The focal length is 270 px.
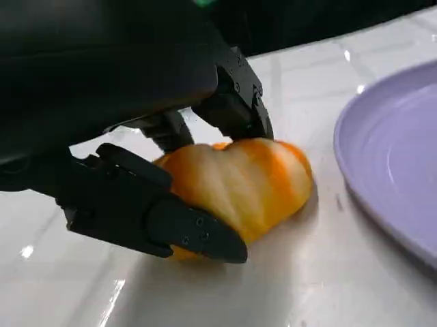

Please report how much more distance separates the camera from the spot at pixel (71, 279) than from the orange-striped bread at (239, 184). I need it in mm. Looks like 37 millimeters.
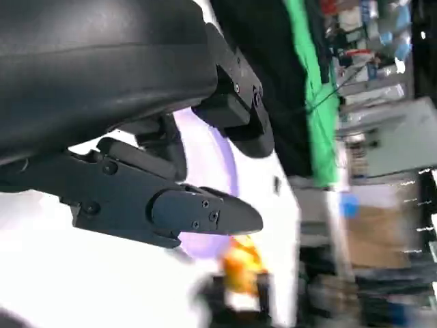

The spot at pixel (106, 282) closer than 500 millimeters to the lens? Yes.
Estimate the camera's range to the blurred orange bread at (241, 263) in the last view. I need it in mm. The depth is 395 millimeters.
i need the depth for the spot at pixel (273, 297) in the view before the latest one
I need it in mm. Its depth is about 122 millimeters.
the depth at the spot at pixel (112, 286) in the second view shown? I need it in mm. The depth is 237 millimeters.
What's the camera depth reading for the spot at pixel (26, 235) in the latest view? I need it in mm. Depth: 182 millimeters.
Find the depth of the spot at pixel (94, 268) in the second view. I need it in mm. 223 millimeters or so.
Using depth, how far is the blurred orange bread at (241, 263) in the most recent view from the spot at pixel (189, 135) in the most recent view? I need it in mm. 201 millimeters or so.
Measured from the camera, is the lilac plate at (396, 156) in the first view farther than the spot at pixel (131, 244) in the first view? Yes.
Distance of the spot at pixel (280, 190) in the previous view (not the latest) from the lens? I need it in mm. It's roughly 135 millimeters from the lens.
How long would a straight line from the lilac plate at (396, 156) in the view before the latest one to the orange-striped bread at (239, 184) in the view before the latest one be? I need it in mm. They're about 104 millimeters apart.
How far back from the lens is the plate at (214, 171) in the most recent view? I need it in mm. 414 millimeters from the camera.
